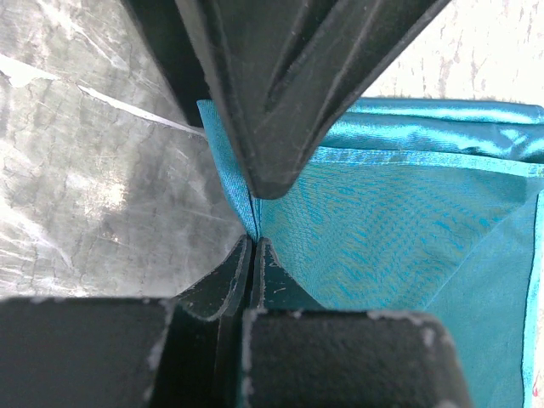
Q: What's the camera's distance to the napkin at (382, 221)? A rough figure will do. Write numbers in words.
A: One hundred ninety-four millimetres
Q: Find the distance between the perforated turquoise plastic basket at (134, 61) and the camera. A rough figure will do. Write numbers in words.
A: No perforated turquoise plastic basket in this image
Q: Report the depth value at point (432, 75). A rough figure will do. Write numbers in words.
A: One hundred ninety-eight millimetres
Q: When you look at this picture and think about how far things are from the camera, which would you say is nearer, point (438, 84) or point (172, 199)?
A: Point (172, 199)
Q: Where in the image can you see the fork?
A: Not in frame
